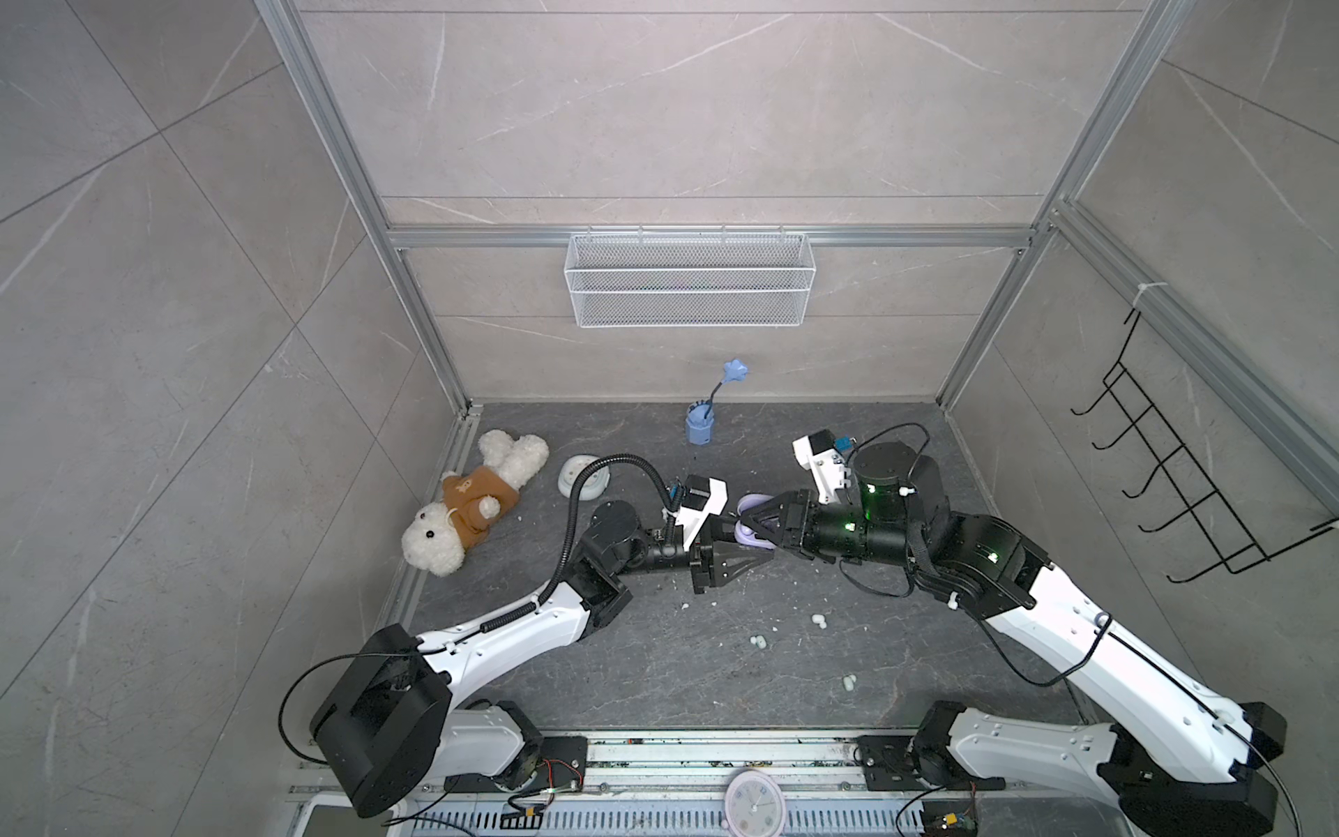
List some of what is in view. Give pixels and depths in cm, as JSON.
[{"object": "black wire hook rack", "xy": [1145, 425], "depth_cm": 74.0}, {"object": "white wire mesh basket", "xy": [646, 287], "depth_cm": 89.9}, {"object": "white plush bear toy", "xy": [512, 462], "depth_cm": 98.6}, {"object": "blue cup holder", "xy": [701, 414], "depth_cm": 108.8}]
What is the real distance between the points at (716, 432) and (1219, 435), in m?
0.798
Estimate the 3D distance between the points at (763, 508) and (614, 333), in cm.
66.2
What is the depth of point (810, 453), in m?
0.592
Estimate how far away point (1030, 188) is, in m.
0.891
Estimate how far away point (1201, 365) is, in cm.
63.4
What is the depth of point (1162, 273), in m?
0.726
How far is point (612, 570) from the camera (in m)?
0.593
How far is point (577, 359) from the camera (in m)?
1.169
